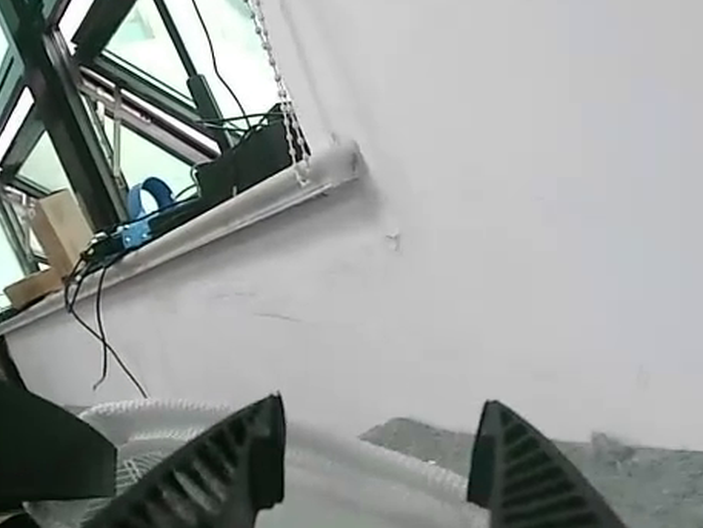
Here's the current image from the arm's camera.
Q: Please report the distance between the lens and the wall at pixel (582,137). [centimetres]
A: 42.9cm or so.
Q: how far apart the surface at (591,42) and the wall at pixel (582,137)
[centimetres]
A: 5.6cm
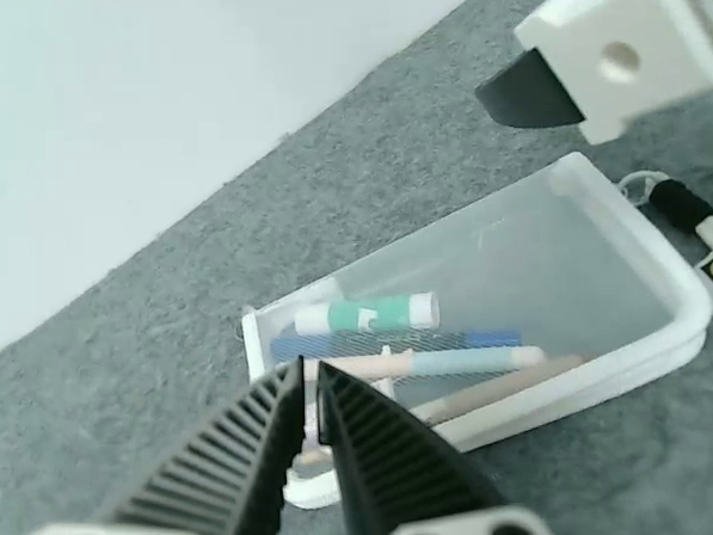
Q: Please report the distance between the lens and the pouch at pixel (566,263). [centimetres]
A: 25.4cm or so.
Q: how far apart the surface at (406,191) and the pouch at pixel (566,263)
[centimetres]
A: 11.6cm
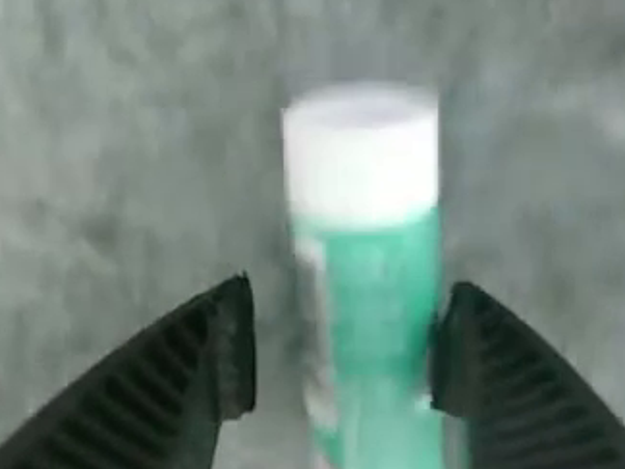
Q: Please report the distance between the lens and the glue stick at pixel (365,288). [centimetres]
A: 12.0cm or so.
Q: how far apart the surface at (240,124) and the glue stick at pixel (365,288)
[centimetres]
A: 3.1cm
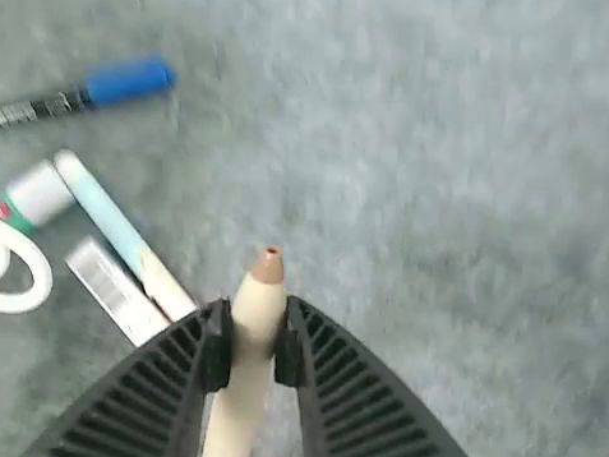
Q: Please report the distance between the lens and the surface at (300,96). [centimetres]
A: 31.4cm or so.
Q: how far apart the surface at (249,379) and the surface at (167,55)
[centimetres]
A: 24.4cm
